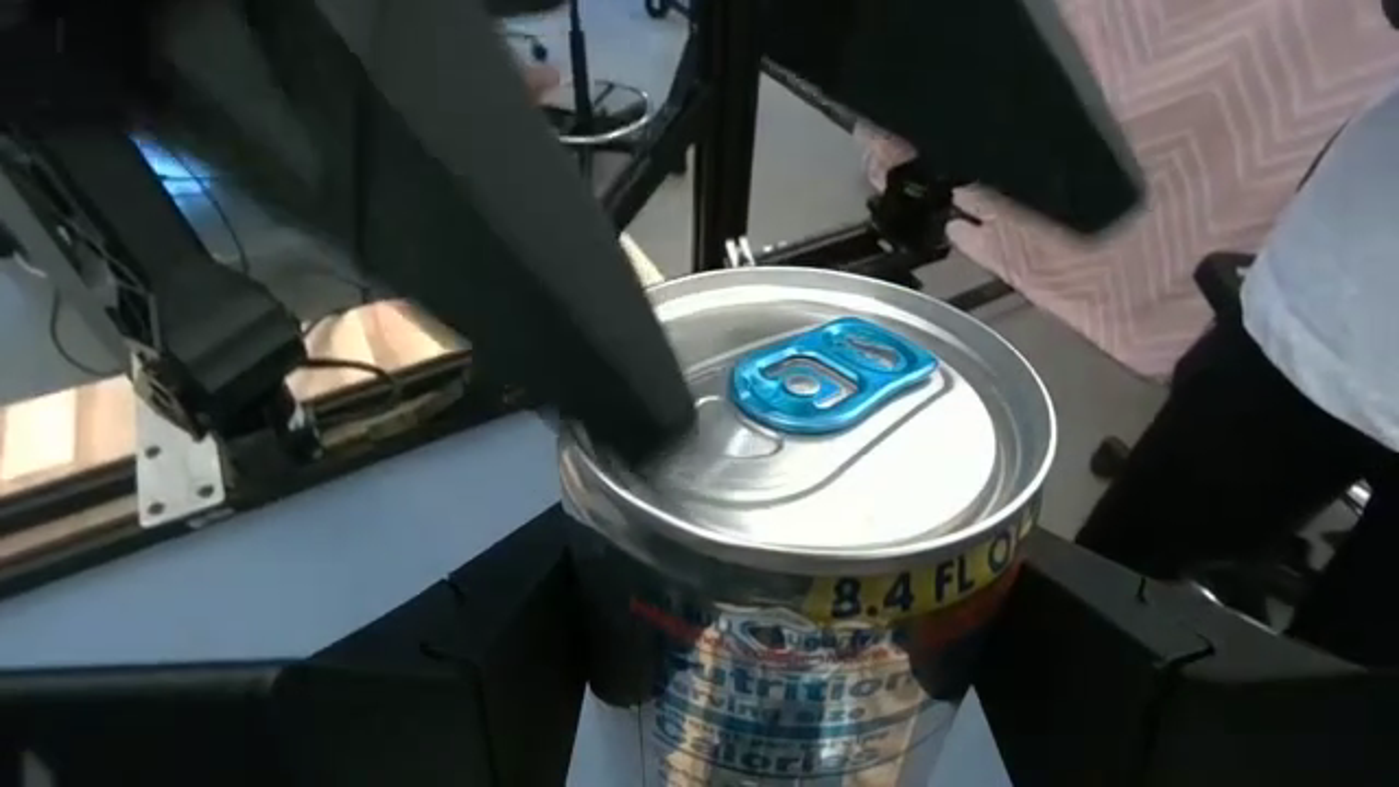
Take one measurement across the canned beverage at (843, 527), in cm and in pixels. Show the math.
Real span ≈ 5.3 cm
Edges: (584, 527), (1030, 527)
Span in pixels = 1030 − 584 = 446 px
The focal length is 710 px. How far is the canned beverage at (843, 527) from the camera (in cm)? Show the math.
Depth = focal length × real span ÷ span in pixels = 710 × 5.3 ÷ 446 = 8.4 cm
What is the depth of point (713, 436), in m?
0.089
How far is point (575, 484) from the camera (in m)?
0.088
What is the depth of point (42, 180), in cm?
35.4
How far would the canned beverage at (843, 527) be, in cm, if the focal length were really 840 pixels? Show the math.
Depth = focal length × real span ÷ span in pixels = 840 × 5.3 ÷ 446 = 10.0 cm
